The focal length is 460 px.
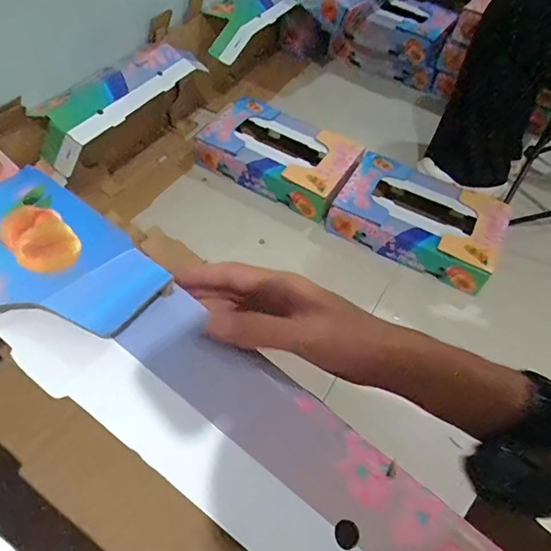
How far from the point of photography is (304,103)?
1502mm

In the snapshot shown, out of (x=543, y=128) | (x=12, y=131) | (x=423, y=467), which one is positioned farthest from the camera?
(x=543, y=128)

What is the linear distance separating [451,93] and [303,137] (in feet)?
1.964

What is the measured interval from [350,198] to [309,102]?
0.543 m

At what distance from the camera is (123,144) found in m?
1.193

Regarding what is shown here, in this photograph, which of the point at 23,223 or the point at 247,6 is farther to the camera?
the point at 247,6

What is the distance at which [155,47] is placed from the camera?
1132mm

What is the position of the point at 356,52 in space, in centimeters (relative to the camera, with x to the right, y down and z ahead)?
(28.1, -77.0, 157.1)

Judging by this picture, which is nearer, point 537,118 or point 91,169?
point 91,169

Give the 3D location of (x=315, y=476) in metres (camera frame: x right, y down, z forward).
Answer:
(0.024, 0.118, 0.266)

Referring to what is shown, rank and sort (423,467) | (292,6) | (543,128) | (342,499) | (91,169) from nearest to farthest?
(342,499) → (423,467) → (91,169) → (543,128) → (292,6)

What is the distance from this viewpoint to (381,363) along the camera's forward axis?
0.332 metres

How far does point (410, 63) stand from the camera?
160.6 cm

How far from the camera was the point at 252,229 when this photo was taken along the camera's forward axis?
114.0 cm

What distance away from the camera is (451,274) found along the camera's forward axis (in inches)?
42.56

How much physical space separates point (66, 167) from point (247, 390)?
2.932 ft

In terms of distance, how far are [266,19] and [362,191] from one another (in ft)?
2.013

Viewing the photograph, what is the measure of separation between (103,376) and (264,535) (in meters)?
0.123

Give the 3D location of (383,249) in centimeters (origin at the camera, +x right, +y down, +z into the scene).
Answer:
(26.6, -6.4, 112.3)

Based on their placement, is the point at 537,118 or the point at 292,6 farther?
the point at 292,6

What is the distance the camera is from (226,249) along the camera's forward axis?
1118 millimetres

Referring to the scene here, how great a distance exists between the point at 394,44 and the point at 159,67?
93.1 centimetres

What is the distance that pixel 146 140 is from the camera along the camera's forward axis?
4.106ft
